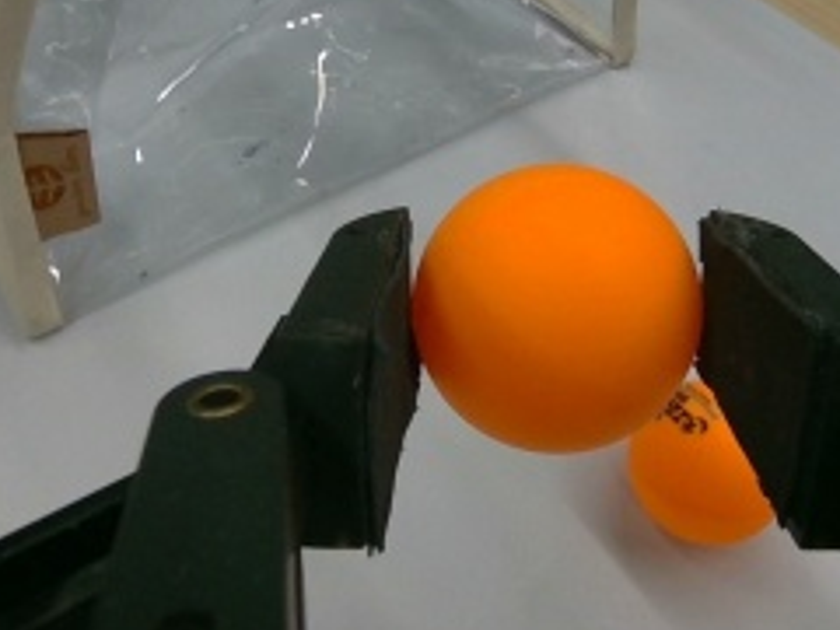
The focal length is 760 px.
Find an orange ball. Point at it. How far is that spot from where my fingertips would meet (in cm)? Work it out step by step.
Where the fingertips would meet: pixel (555, 270), depth ~ 11.2 cm
Orange ball: pixel (554, 309), depth ~ 7.5 cm
Forward = object depth - fingertip depth = 7.5 - 11.2 = -3.7 cm
Right of the fingertips ~ -0.3 cm
Down from the fingertips ~ 0.2 cm
Total distance = sqrt(forward**2 + right**2 + down**2) = sqrt((-3.7)**2 + (-0.3)**2 + 0.2**2) = 3.7 cm
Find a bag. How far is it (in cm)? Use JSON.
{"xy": [190, 8], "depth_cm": 32.8}
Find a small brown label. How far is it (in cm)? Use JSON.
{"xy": [50, 148], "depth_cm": 20.1}
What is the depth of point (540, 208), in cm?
8.0
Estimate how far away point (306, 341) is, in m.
0.069
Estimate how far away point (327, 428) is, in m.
0.069
